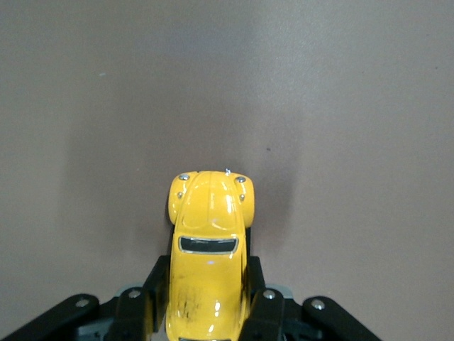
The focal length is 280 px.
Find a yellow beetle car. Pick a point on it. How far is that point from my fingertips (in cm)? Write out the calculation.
Where the fingertips would meet: pixel (210, 271), depth ~ 16.4 cm
Yellow beetle car: pixel (210, 202), depth ~ 13.8 cm
Ahead = object depth - fingertip depth = 13.8 - 16.4 = -2.6 cm
Right of the fingertips ~ 0.2 cm
Down from the fingertips ~ -4.4 cm
Total distance = sqrt(ahead**2 + right**2 + down**2) = sqrt((-2.6)**2 + 0.2**2 + (-4.4)**2) = 5.1 cm
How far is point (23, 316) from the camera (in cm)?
16.2
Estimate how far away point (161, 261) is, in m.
0.149
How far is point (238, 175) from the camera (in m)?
0.153
